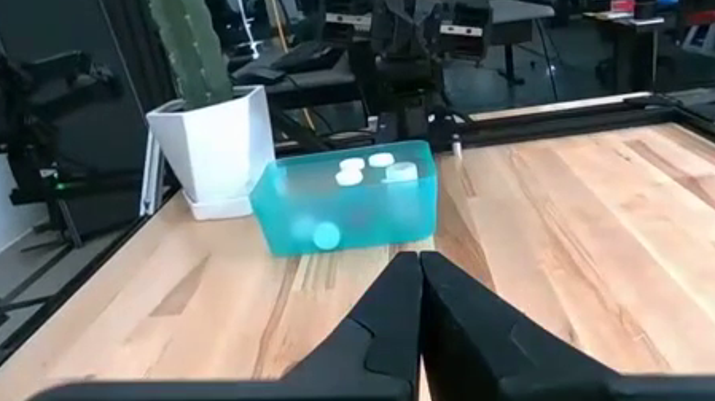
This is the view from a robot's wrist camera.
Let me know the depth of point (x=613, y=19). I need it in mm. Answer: 2269 millimeters
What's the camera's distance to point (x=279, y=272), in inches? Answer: 19.3 inches
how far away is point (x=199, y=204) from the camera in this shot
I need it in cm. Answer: 63.0 centimeters
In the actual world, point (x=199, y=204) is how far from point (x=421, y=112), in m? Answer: 0.325 meters
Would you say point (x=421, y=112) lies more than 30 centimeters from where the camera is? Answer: yes
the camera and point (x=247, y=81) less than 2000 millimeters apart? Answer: yes
